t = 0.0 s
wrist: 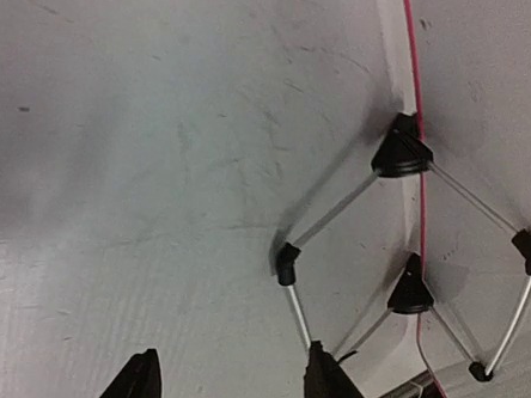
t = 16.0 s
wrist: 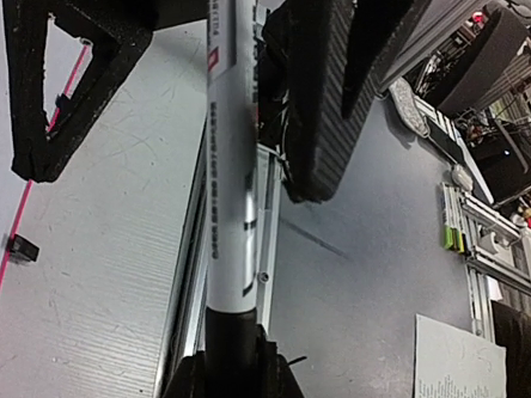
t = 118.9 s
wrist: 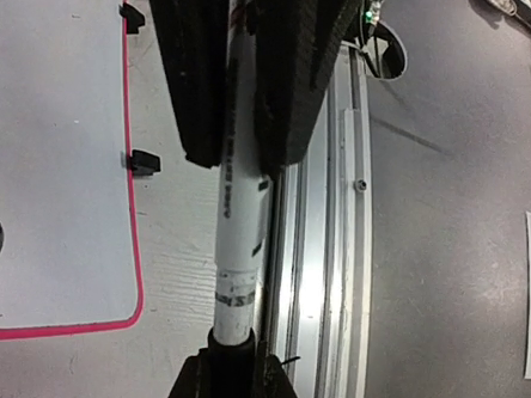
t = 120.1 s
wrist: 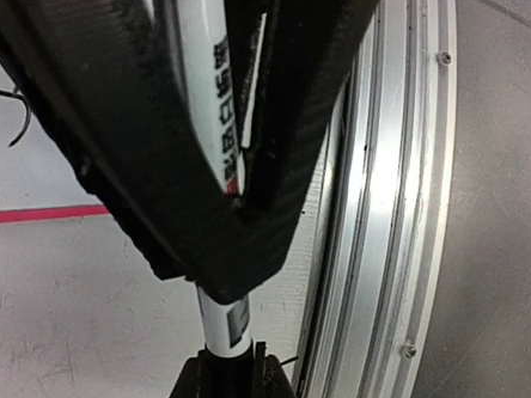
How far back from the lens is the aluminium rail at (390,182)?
~31.0 cm
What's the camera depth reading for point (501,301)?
~32.3 cm
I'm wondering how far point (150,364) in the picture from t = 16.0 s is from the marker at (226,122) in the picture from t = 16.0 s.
~33.3 cm
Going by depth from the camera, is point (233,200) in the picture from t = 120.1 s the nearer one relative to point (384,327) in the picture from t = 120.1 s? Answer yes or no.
yes
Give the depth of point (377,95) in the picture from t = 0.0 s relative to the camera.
~28.2 cm
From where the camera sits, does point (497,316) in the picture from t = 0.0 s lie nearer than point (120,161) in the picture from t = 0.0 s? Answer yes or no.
no
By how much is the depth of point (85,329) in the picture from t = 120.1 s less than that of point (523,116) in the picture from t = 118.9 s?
23.6 cm
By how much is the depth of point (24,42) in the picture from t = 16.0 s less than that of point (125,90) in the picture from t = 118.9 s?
23.3 cm
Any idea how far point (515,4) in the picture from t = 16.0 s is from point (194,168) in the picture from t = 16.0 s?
~200.4 cm
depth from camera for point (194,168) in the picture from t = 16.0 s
~46.9 cm
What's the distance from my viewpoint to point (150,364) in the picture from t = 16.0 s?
~34.7 cm
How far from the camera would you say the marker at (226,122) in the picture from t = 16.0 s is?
~7.7 cm
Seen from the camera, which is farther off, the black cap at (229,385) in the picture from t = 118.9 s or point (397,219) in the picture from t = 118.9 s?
point (397,219) in the picture from t = 118.9 s
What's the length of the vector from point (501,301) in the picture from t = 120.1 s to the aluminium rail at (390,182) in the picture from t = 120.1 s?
~16.0 cm
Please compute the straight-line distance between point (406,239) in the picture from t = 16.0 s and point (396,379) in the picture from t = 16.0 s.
~22.7 cm
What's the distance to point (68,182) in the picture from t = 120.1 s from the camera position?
~19.7 cm
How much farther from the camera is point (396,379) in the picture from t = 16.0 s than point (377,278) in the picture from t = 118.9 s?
11.4 cm
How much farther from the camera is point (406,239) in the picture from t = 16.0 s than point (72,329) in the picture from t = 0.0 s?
47.6 cm
